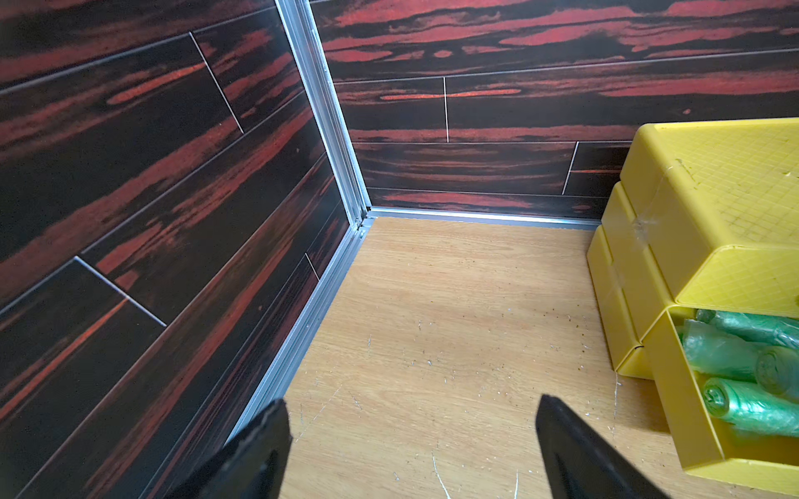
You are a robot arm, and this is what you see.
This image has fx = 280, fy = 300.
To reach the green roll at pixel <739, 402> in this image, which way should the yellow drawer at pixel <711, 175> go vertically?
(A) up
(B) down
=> (B) down
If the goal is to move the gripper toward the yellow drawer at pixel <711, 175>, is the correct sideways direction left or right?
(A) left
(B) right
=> (B) right
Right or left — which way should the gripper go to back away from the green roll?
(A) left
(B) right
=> (A) left
